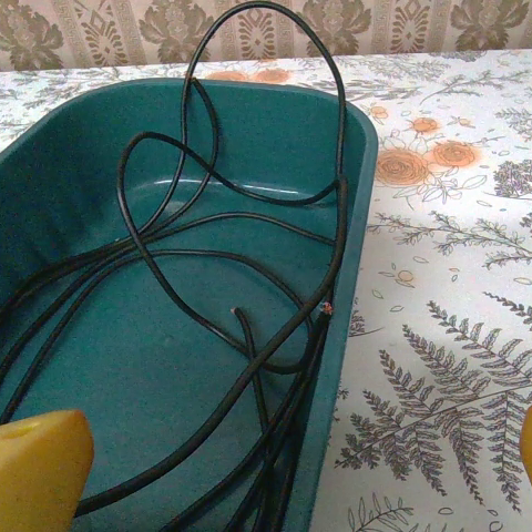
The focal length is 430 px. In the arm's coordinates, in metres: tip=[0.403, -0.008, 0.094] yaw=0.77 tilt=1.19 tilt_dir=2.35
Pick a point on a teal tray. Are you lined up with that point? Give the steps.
Teal tray: at (265, 139)
Where the gripper would land if lowered straight down: (308, 453)
Offset right in the image ≈ -0.019 m
Offset up in the image ≈ 0.176 m
Image right, in the arm's axes = (cos(yaw), sin(yaw)) = (cos(0.77), sin(0.77)) = (0.718, 0.696)
Image up, in the arm's axes = (-sin(yaw), cos(yaw)) = (-0.696, 0.718)
Move = offset right × image right + offset up × image up = -0.019 × (0.718, 0.696) + 0.176 × (-0.696, 0.718) = (-0.136, 0.113) m
Goal = tip + move = (0.403, -0.008) + (-0.136, 0.113) = (0.267, 0.105) m
Distance to move = √((-0.136)² + 0.113²) = 0.177 m
Lined up (within 0.02 m)? 0.177 ≥ 0.02, so no
